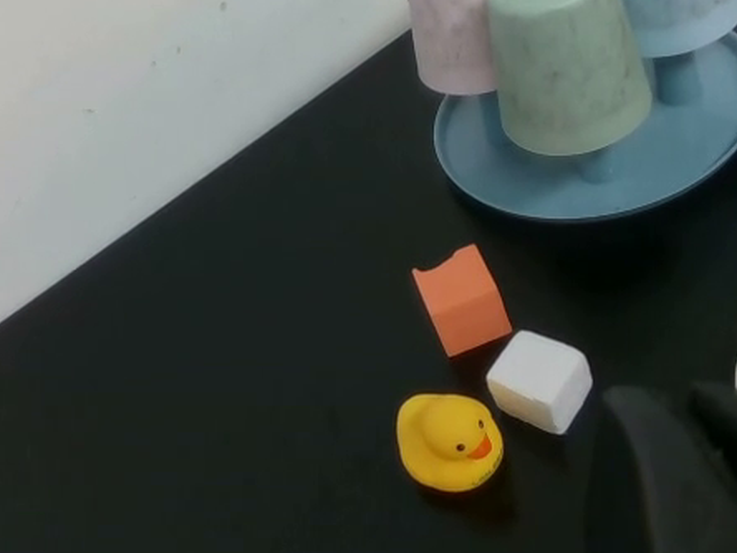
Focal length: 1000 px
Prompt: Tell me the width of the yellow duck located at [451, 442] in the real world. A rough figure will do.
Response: 5 cm

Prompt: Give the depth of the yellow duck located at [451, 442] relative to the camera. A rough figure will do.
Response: 43 cm

